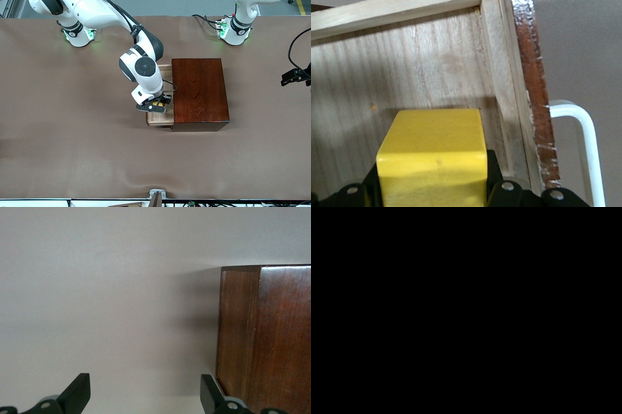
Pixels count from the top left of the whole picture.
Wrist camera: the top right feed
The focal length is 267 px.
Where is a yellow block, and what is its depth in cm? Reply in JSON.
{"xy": [432, 160], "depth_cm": 12.0}
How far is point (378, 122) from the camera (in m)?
0.199
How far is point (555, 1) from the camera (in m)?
0.287
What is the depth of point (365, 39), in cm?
19.1
